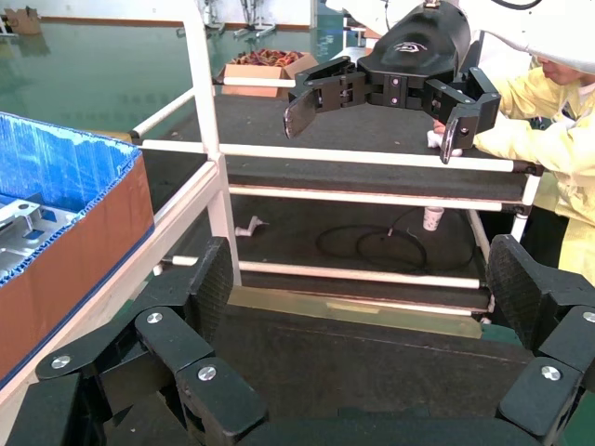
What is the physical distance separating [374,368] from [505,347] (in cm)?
19.2

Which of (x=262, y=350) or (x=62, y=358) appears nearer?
(x=62, y=358)

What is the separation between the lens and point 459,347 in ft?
1.78

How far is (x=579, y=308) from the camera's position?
10.0 cm

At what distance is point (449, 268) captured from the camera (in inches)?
51.23

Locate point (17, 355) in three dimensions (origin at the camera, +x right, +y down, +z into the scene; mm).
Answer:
(-181, 86, 277)

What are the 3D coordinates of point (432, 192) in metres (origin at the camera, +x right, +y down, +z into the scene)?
(0.339, -0.076, 0.987)

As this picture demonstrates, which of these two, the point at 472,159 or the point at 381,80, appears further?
the point at 472,159

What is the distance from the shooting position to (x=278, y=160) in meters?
1.09

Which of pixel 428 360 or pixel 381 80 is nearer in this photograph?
pixel 381 80

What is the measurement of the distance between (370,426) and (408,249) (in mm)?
1370

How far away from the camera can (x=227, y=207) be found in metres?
0.68

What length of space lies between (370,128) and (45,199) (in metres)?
1.04

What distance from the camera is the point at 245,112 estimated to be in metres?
1.47

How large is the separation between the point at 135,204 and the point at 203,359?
322 mm

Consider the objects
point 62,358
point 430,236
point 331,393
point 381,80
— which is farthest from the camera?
point 430,236

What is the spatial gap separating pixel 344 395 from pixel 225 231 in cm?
32.9

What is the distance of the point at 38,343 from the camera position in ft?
0.98

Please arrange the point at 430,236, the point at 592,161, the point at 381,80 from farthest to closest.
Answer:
1. the point at 430,236
2. the point at 592,161
3. the point at 381,80

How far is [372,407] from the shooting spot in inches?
18.93

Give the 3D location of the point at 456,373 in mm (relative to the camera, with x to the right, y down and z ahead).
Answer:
(209, 199, 511)

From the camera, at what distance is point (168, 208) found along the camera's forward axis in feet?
1.67

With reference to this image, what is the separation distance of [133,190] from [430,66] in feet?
0.89
